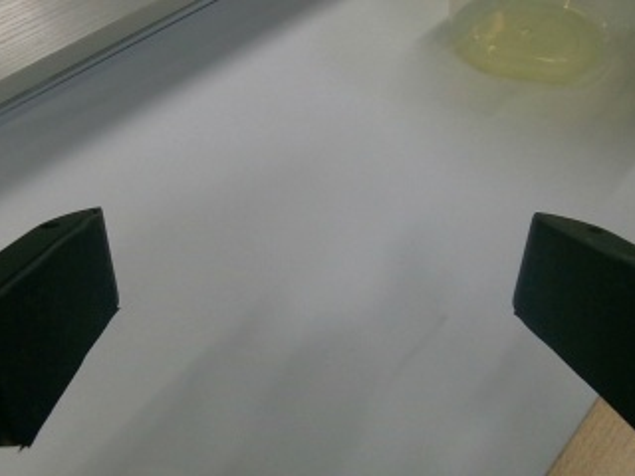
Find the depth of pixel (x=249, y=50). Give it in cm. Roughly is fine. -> It's about 21 cm away.
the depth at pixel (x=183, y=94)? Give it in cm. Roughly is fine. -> Approximately 19 cm.
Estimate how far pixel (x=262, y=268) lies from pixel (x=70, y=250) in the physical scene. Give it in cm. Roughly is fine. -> Roughly 8 cm.
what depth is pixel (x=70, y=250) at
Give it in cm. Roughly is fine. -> 7 cm or so.
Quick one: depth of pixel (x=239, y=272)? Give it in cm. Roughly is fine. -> The camera is 15 cm from pixel (x=239, y=272).
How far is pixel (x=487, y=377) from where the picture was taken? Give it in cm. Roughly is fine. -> Estimated at 13 cm.
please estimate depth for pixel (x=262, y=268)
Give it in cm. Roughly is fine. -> Depth: 15 cm.
